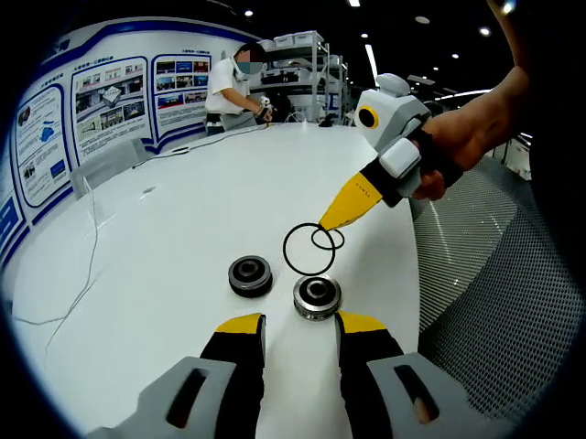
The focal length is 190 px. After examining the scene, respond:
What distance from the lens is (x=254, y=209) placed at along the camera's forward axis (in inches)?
12.12

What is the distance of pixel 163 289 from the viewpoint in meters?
0.171

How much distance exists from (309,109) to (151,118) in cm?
211.3

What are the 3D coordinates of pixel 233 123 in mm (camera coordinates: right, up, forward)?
(-536, 843, 1409)

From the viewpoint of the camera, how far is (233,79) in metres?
1.128

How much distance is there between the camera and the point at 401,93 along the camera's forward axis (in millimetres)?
155

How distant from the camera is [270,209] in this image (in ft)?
1.010

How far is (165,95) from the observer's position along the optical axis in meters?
1.481

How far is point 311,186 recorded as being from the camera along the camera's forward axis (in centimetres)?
38.6

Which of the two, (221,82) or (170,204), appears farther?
(221,82)

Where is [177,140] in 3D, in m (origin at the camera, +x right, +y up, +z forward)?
(-1.523, 1.061, 1.936)

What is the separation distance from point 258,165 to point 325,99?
291.3cm

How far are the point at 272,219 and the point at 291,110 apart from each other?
105.46 inches

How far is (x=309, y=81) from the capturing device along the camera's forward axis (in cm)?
189.0

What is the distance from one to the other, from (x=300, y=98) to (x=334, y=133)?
1970mm

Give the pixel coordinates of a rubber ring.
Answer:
(287, 251)

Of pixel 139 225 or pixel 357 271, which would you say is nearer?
pixel 357 271

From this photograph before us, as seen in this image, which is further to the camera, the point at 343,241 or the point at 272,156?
the point at 272,156
